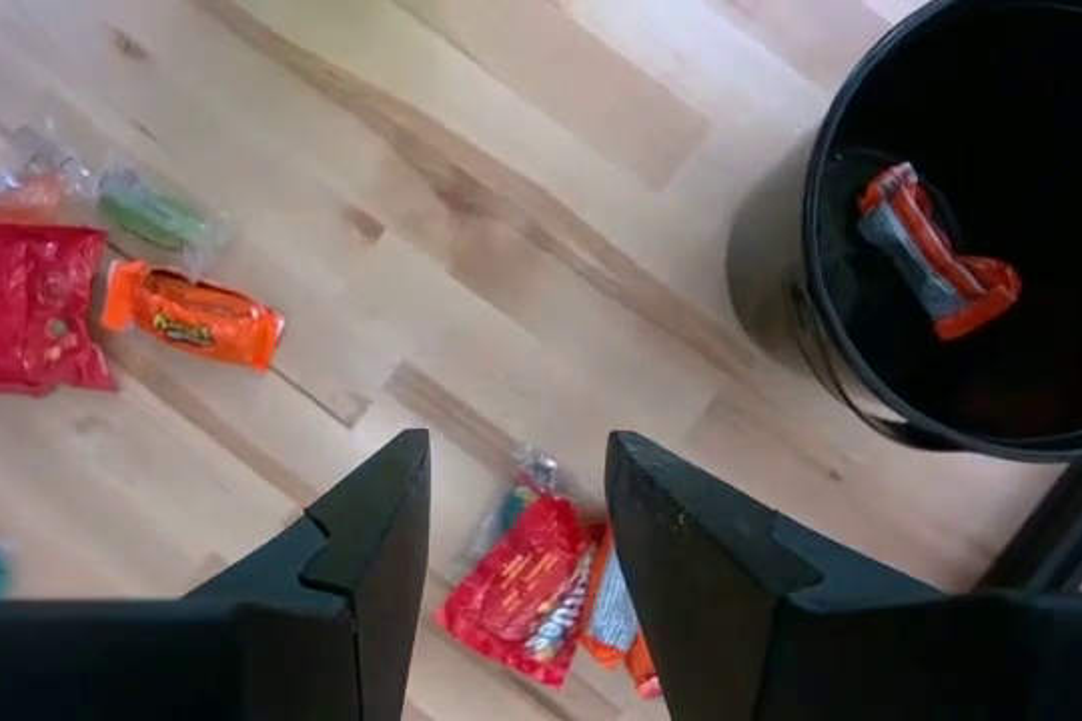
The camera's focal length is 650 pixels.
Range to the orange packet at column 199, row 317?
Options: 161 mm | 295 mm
295 mm
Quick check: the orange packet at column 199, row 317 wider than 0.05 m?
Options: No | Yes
No
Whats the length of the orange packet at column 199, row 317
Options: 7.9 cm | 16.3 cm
7.9 cm
